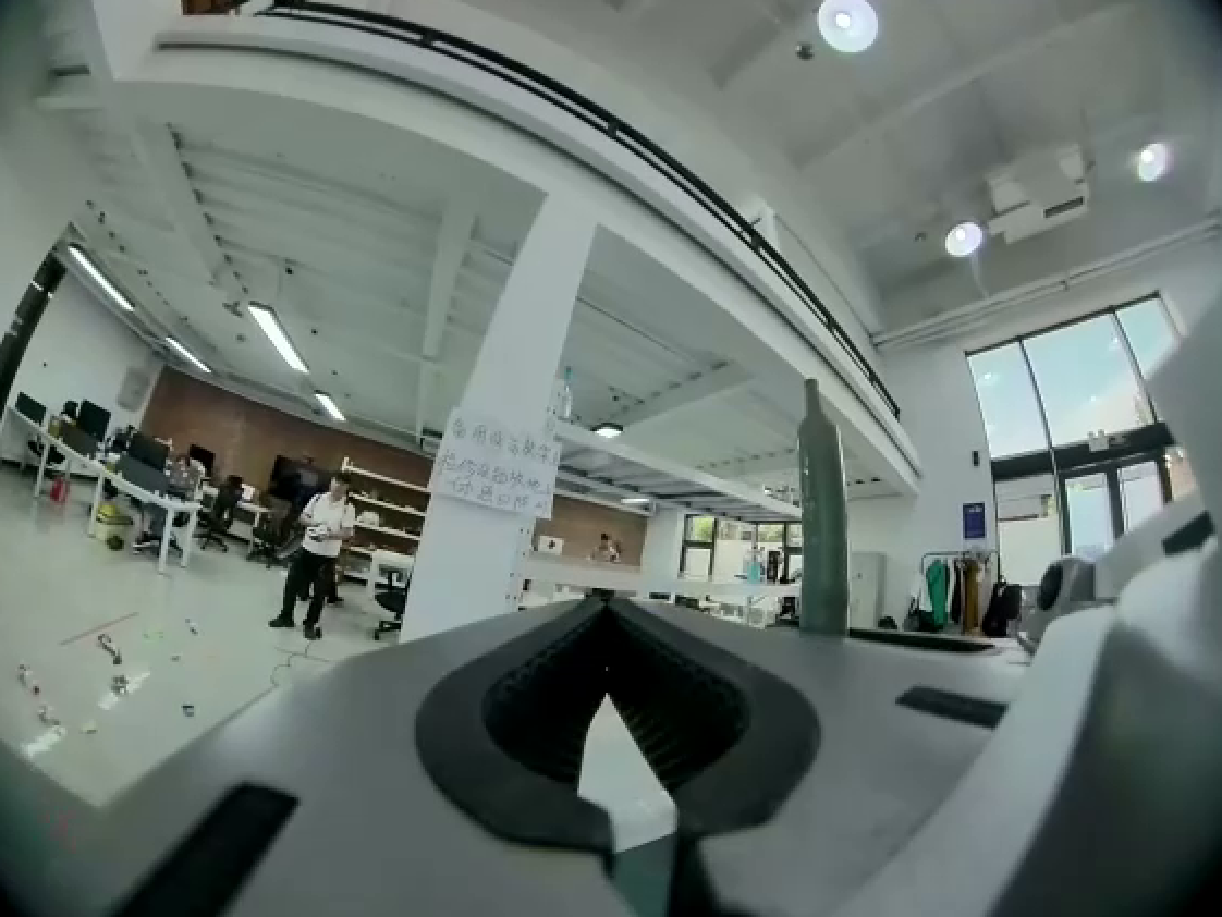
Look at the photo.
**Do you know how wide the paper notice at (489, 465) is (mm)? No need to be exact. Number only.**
187

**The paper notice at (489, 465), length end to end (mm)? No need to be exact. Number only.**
274

